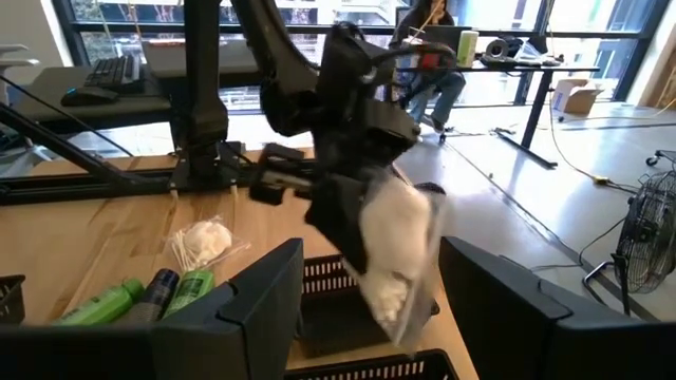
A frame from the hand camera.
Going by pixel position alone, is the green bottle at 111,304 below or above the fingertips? Below.
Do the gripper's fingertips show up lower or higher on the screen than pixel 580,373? Higher.
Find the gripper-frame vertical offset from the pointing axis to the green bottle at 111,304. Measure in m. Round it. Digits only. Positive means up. -0.20
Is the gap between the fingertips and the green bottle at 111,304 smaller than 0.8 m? Yep.
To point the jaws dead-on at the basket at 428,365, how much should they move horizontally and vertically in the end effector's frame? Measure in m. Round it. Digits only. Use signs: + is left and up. [-0.07, -0.20]
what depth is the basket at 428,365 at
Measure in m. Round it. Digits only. 0.31
